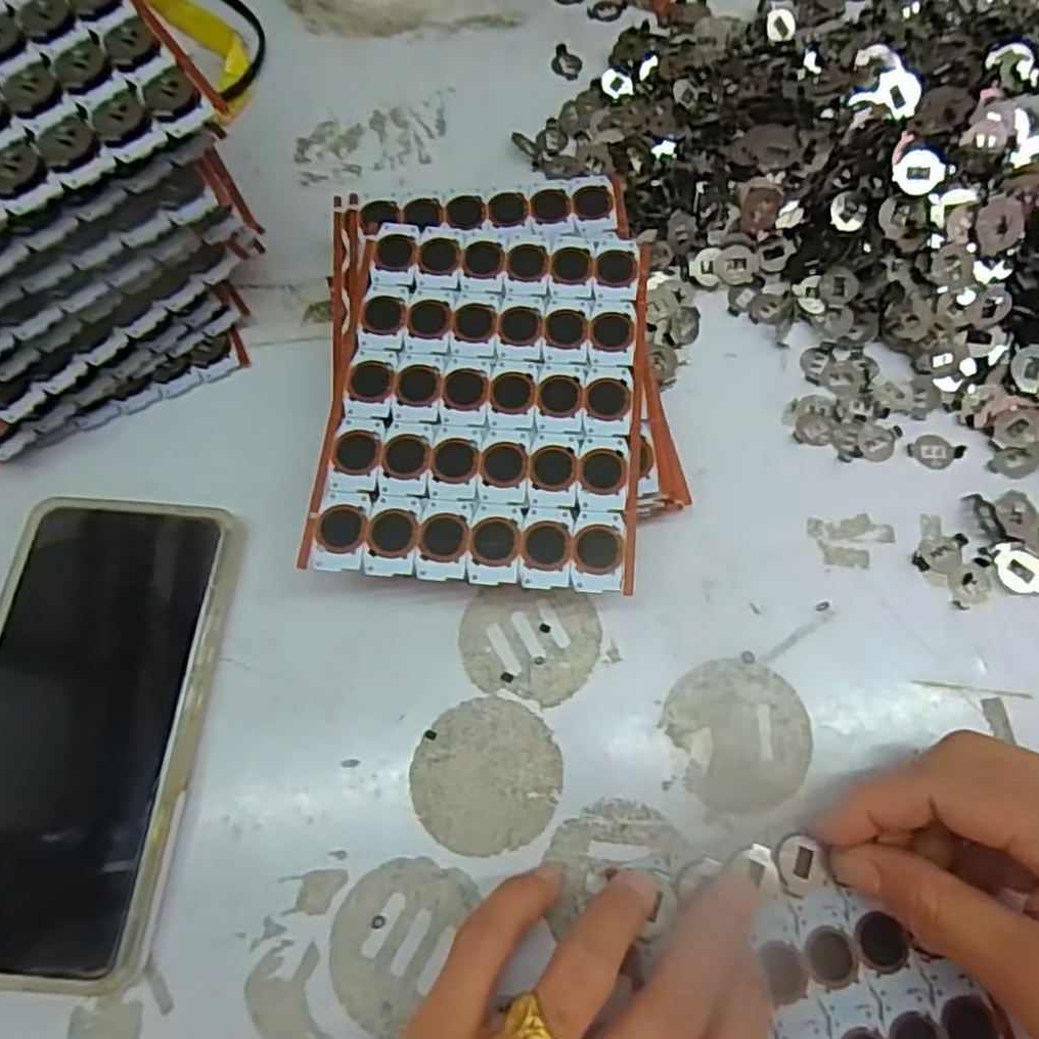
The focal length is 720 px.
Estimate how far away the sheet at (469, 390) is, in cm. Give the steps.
Edge pixels: (506, 192), (504, 585)
Actual size ≈ 15.1 cm
Size in pixels = √((506 - 504)² + (585 - 192)²) = 393 px
Distance = focal length · actual size / size in pixels = 720 · 15.1 / 393 = 27.7 cm
